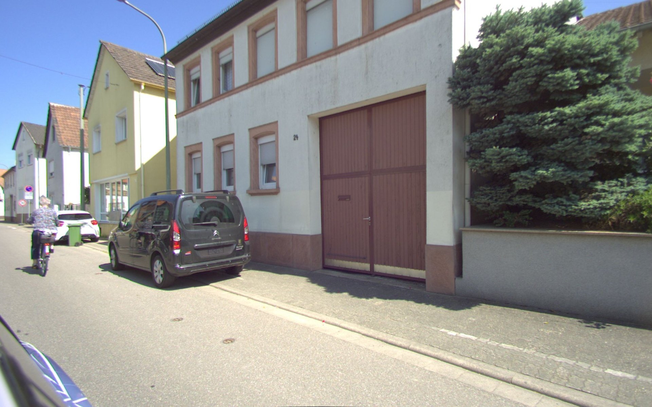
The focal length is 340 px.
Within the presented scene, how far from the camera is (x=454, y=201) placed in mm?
5375

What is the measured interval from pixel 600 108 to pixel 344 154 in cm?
432

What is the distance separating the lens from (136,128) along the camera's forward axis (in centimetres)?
1427

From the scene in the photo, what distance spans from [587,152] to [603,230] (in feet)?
3.34

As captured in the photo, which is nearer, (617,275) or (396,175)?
(617,275)

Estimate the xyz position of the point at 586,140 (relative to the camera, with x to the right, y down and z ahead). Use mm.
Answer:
(3194, -720, 4079)

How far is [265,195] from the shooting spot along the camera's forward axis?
8.57m

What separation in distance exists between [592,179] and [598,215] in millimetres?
460

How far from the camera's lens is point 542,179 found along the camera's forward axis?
14.4ft

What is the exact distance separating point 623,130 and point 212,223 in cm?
628

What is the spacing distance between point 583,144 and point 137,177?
14.9 m

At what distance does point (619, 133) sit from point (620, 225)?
1289 millimetres

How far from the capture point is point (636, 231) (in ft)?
13.6

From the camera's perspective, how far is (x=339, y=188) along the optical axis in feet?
24.4

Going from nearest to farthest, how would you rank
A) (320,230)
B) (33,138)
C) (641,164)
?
1. (641,164)
2. (320,230)
3. (33,138)

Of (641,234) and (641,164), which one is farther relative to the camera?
(641,164)

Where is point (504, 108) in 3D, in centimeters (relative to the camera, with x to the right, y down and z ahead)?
(271, -135, 500)

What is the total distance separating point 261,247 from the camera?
28.3ft

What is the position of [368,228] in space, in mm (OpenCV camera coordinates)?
(962, 516, 6897)

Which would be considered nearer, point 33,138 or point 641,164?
point 641,164

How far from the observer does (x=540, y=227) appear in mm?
4999

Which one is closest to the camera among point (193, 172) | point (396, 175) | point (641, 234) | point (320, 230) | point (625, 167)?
point (641, 234)

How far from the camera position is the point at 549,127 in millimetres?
4262
